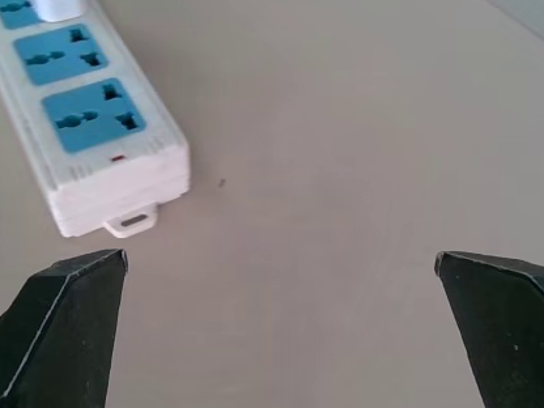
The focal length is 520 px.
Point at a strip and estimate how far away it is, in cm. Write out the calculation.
Position in the image: (71, 86)
Opposite edges: (5, 103), (128, 50)
Apparent size = sqrt((128 - 5)^2 + (103 - 50)^2) = 134 px
Physical size ≈ 5.7 cm
Distance from the camera = focal length * physical size / apparent size = 520 * 5.7 / 134 = 22.1 cm
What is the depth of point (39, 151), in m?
0.193
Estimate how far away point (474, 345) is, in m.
0.090
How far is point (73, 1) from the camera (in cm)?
23.2
